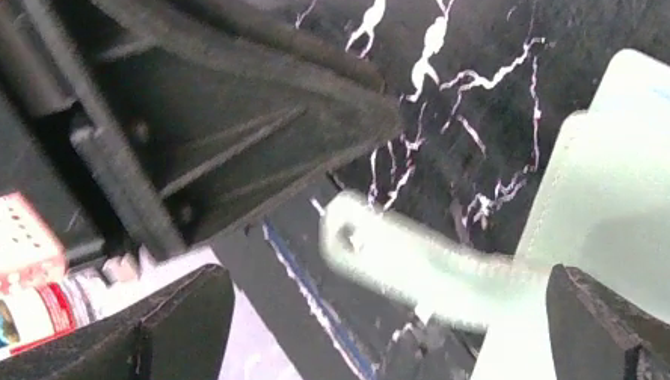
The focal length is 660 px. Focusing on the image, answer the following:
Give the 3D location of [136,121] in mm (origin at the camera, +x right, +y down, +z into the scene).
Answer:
(-51, -18, 179)

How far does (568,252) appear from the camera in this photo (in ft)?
0.516

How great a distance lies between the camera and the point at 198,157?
0.187 metres

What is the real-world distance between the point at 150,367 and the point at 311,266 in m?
0.241

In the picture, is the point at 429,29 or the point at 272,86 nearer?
the point at 272,86

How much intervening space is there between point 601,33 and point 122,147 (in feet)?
0.447

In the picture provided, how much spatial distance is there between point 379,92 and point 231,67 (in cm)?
5.2

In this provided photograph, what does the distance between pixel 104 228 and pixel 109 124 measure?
1.22 inches

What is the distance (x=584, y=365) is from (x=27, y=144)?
0.424 ft

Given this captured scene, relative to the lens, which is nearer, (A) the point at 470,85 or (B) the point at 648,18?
(B) the point at 648,18

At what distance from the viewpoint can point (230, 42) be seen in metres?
0.178

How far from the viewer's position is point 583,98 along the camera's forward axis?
195 millimetres

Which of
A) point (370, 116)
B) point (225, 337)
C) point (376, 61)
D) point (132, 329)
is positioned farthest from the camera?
point (376, 61)

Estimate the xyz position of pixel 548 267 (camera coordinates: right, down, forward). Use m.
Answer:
(0.054, 0.020, 0.161)

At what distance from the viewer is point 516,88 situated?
0.705 feet

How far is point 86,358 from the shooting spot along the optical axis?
9.3 cm

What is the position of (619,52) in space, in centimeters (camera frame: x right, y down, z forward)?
(8.3, -4.0, 18.2)

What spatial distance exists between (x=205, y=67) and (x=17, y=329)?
0.488m

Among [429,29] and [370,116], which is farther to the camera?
[429,29]

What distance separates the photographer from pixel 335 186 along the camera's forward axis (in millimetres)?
315

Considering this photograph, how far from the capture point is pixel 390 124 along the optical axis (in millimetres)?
206

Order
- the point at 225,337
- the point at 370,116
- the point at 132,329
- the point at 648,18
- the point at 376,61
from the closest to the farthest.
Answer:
the point at 132,329
the point at 225,337
the point at 648,18
the point at 370,116
the point at 376,61

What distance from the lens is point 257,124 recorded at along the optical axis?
190mm
